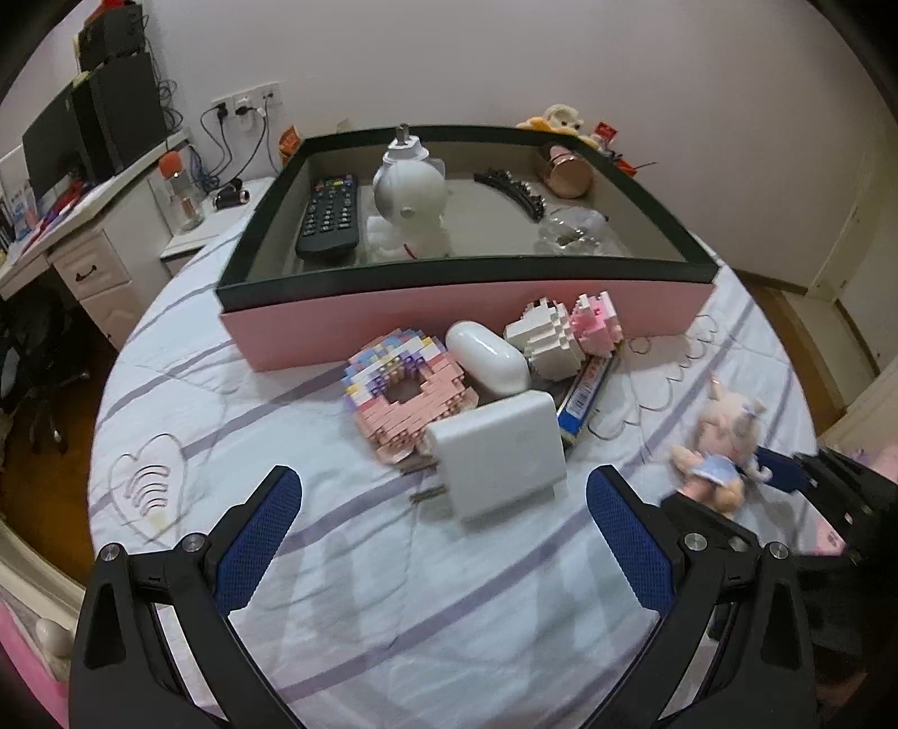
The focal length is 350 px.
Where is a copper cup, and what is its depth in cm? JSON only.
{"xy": [567, 169], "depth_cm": 26.8}
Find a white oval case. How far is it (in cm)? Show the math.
Location: (487, 359)
Edge pixels: (472, 378), (505, 341)
Apparent size = sqrt((505 - 472)^2 + (378 - 341)^2) = 50 px
Actual size: about 2.1 cm
Distance = focal length * actual size / apparent size = 350 * 2.1 / 50 = 14.7 cm
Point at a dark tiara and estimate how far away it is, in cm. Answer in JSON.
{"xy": [514, 188], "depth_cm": 27.9}
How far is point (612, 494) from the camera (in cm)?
8.9
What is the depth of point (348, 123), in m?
0.837
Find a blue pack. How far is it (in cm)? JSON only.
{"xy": [590, 396], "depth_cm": 15.2}
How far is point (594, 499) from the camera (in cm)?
10.1
